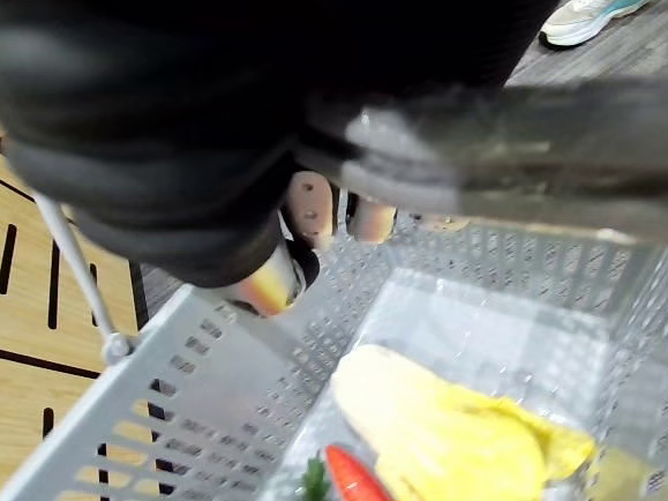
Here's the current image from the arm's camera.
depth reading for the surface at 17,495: 14.9 centimetres
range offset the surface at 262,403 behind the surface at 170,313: 5.9 centimetres
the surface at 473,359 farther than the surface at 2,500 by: 22.1 centimetres
